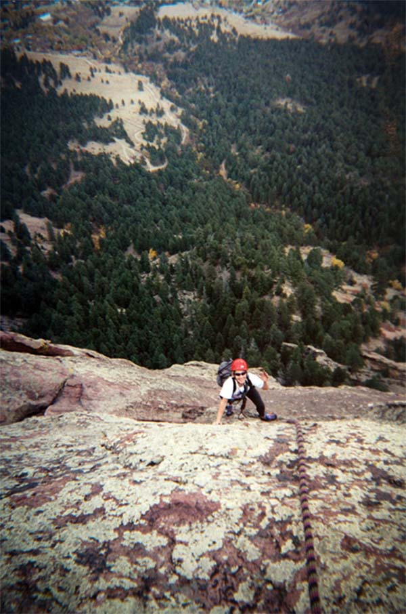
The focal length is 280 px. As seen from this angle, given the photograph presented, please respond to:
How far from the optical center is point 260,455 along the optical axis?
21.2 ft

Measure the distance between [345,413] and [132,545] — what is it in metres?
11.0

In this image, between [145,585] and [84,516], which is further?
[84,516]

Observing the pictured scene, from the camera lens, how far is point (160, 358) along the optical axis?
152 ft

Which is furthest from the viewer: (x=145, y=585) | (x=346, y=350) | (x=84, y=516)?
(x=346, y=350)

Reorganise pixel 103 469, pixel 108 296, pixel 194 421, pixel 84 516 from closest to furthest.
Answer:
pixel 84 516 < pixel 103 469 < pixel 194 421 < pixel 108 296

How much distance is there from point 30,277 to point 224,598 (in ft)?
297

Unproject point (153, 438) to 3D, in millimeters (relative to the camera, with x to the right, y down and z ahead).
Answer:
(-1296, 3477, 7387)

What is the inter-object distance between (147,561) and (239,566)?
140cm

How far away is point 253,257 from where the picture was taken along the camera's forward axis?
65.1m

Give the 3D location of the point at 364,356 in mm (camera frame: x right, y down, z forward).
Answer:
(28773, 8867, 49844)

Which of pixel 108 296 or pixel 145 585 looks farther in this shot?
pixel 108 296

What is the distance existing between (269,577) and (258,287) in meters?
53.8

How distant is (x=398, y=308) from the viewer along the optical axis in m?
68.2

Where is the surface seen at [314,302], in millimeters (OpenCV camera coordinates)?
(21363, -844, 53656)

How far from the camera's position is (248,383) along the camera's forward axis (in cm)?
868

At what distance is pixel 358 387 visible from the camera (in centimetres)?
1867

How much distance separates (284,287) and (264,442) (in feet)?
176

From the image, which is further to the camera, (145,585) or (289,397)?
(289,397)

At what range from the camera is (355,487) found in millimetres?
5465

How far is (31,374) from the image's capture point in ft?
38.5

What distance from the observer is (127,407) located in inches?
467

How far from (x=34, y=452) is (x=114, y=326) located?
50.5 m
